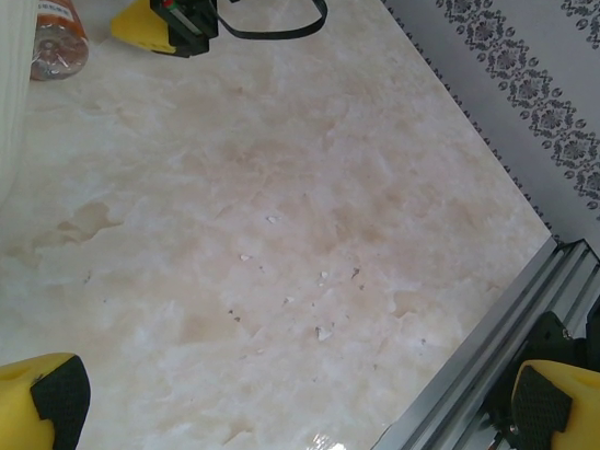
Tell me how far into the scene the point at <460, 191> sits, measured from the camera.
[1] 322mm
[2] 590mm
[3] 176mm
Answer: [2]
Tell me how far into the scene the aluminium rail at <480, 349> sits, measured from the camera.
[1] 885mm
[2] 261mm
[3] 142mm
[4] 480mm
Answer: [4]
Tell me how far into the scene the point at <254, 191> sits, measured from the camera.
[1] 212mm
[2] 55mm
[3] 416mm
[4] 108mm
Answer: [3]
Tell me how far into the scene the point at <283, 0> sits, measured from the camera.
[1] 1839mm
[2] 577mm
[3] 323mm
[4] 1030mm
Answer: [2]
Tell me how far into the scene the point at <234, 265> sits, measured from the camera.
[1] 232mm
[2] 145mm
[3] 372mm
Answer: [3]
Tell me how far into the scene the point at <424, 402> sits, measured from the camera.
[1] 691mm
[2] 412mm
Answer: [2]
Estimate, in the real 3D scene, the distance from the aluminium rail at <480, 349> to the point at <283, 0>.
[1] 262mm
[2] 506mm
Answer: [2]
